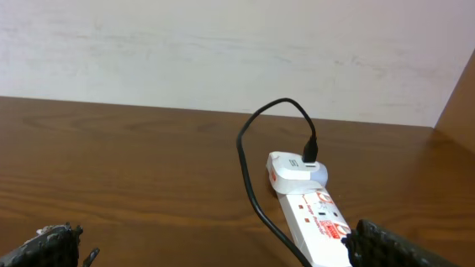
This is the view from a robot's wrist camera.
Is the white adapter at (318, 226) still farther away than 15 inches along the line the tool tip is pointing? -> Nope
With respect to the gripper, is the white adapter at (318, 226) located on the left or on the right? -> Going by the photo, right.
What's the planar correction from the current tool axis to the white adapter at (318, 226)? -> The gripper should go 4.8 inches to the right and 5.3 inches down.
